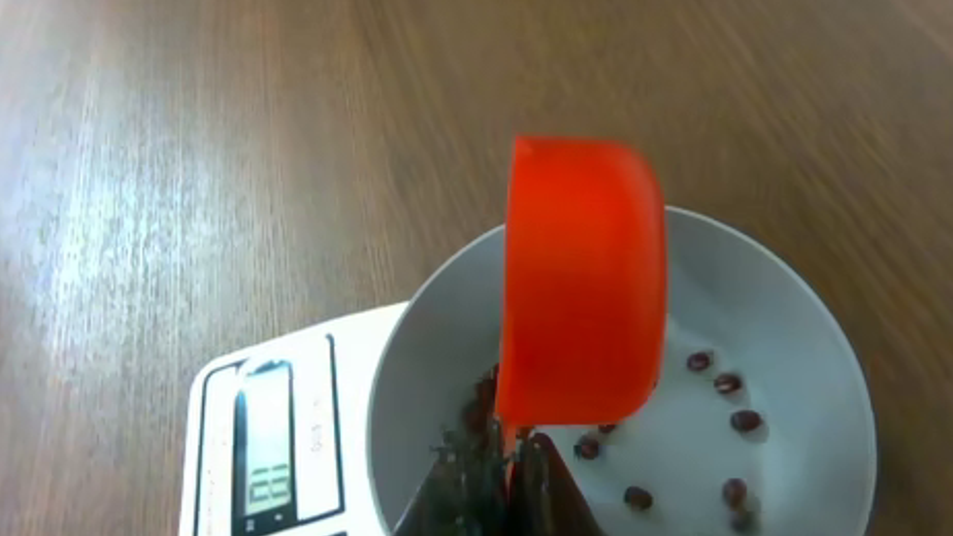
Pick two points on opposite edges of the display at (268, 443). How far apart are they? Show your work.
Physical size ~ 5.1 cm
Edge pixels: (268, 370), (268, 510)
Apparent size = 510 - 370 = 140 px
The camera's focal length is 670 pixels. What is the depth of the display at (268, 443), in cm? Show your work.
Depth = focal length * physical size / apparent size = 670 * 5.1 / 140 = 24.4 cm
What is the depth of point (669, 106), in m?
0.334
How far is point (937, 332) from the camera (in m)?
0.249
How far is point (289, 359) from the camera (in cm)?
25.6
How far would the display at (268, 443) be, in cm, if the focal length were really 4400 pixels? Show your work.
Depth = focal length * physical size / apparent size = 4400 * 5.1 / 140 = 160.3 cm
